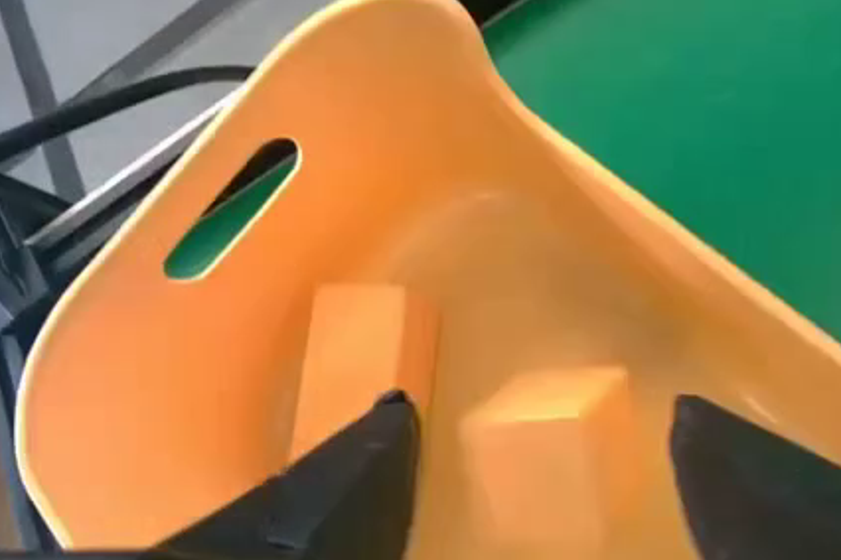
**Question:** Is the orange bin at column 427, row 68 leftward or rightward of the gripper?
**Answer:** left

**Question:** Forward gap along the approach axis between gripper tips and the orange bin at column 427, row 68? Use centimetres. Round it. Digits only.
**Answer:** 7

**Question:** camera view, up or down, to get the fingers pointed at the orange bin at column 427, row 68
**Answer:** up

